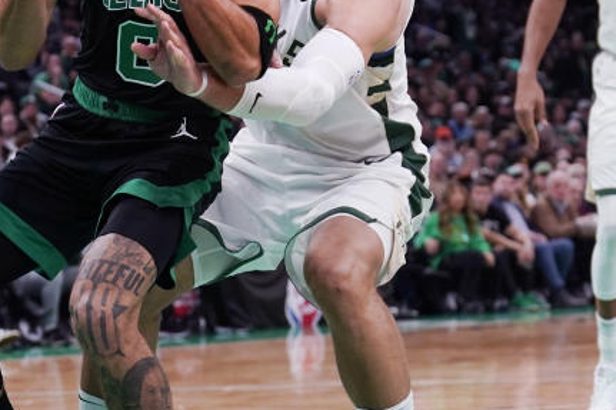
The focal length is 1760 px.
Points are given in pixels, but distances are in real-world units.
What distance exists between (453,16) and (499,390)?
18680 millimetres

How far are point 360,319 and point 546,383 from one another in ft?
17.8

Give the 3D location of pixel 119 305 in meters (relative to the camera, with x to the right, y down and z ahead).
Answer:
(-0.47, 0.25, 4.34)

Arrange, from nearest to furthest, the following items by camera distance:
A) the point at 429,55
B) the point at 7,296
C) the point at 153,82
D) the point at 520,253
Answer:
the point at 153,82
the point at 7,296
the point at 520,253
the point at 429,55

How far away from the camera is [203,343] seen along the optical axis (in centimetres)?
1402

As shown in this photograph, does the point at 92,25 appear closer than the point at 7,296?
Yes

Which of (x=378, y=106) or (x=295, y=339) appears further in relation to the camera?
(x=295, y=339)

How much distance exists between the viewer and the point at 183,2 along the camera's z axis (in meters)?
4.08

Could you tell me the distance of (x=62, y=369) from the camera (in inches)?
445

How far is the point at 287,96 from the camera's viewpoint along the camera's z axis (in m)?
4.32

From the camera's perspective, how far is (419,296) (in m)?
16.9

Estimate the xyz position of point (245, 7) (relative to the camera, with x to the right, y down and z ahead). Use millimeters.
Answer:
(-152, -480, 4282)

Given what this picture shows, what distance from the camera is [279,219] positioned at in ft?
16.4

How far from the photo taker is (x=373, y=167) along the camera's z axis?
508 centimetres

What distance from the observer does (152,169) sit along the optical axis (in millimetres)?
4548

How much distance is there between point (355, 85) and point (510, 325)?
1038cm

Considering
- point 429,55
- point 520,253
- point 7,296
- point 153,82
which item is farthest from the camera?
point 429,55

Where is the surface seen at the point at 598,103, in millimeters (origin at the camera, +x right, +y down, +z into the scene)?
(1252, -441, 7755)

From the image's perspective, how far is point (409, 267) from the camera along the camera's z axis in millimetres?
16783

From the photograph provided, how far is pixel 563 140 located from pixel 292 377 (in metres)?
11.2

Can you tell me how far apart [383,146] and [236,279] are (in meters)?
10.2

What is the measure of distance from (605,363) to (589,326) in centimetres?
722
